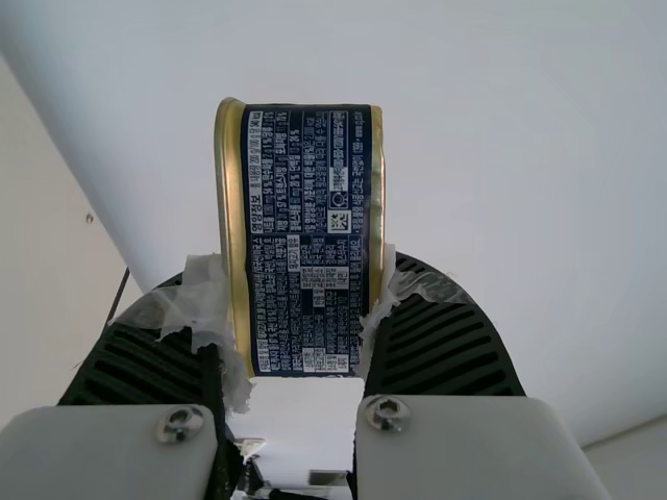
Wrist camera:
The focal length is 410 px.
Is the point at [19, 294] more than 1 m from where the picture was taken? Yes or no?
no

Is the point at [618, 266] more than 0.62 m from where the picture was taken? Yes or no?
yes

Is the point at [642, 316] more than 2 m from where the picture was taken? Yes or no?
no

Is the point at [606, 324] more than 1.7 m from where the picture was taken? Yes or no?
no

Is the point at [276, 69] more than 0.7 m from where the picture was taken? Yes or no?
no

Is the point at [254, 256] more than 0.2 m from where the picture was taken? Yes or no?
no

